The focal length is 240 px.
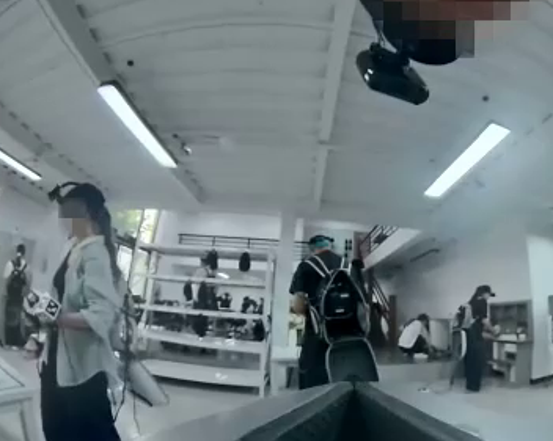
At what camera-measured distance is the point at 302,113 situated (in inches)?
86.59

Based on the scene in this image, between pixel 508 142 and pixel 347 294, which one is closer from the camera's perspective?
pixel 347 294

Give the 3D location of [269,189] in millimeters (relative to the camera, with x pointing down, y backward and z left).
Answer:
(-467, -3649, 110)

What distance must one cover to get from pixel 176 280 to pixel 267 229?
14.609ft

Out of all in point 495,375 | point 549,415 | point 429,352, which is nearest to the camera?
point 549,415

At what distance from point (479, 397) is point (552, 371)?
60.23 inches

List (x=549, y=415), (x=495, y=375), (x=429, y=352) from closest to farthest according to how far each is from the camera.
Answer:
(x=549, y=415)
(x=495, y=375)
(x=429, y=352)

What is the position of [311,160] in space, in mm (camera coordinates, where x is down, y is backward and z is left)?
(-717, -2840, -398)

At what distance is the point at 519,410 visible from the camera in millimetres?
1064

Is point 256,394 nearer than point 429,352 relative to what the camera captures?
Yes

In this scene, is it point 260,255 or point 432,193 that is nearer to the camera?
point 432,193

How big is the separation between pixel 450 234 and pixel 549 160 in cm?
253.0

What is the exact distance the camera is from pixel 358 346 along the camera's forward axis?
1131 mm

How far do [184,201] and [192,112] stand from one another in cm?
199.8

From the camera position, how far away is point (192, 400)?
2192mm

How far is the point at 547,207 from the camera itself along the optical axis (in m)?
2.280

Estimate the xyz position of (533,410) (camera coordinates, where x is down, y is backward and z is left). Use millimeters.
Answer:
(1854, -953, -2456)

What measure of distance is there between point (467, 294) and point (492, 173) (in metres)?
2.431

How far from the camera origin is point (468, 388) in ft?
6.310

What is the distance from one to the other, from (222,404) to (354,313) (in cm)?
197.6

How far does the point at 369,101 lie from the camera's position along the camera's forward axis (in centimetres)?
188.5

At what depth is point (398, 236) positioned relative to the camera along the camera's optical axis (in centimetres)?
466.1

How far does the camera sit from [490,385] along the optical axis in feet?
6.107
